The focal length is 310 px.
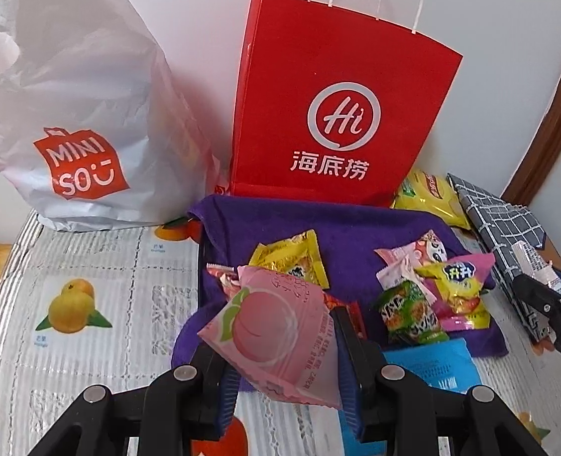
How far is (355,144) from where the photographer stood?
338 millimetres

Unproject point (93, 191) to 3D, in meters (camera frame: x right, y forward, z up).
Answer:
(-0.195, 0.275, 0.040)

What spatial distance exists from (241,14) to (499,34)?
1.441 feet

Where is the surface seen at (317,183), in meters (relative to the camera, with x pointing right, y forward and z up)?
(0.045, 0.374, 0.055)

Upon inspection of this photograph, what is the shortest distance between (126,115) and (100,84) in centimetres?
3.9

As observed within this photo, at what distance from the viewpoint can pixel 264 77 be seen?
0.897ft

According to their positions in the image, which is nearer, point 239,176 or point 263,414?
point 263,414

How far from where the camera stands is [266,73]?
0.888 feet

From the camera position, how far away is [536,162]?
51.9cm

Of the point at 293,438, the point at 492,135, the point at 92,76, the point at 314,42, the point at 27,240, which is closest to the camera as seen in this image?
the point at 92,76

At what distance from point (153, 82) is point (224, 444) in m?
0.315

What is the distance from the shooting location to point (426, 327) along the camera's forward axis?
10.08 inches

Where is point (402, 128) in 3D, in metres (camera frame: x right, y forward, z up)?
(0.144, 0.328, 0.118)

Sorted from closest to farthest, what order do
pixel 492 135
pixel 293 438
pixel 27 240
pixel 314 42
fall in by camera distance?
pixel 293 438
pixel 314 42
pixel 27 240
pixel 492 135

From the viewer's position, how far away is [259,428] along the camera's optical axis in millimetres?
214

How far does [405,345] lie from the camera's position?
25.9 centimetres

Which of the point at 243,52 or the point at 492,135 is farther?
the point at 492,135

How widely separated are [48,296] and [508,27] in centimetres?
78.7

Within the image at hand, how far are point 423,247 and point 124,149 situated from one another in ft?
1.134

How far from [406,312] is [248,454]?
19.1cm

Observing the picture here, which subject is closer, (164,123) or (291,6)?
(291,6)

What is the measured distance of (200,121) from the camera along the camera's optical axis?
1.337ft

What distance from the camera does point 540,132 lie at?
492 millimetres
